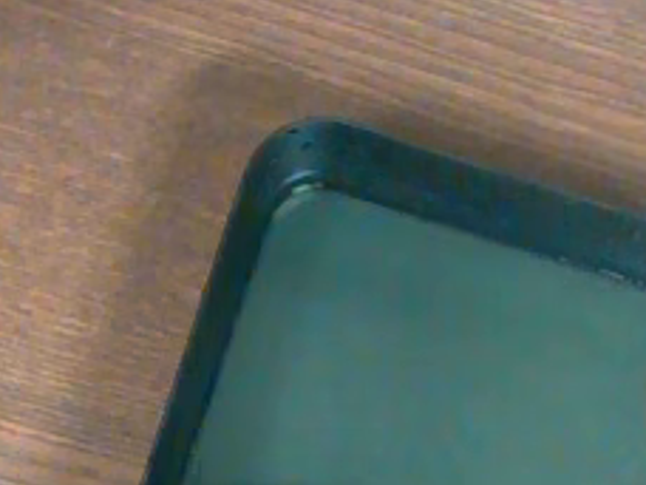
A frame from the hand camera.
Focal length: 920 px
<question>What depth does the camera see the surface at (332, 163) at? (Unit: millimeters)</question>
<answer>306</answer>
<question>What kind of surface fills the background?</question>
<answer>A brown wood-grain surface</answer>
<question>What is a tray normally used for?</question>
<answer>A tray is normally used for holding or carrying things.</answer>
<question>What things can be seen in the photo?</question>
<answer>A dark-rimmed, tray-like object with a green inside is on a brown wood-grain surface.</answer>
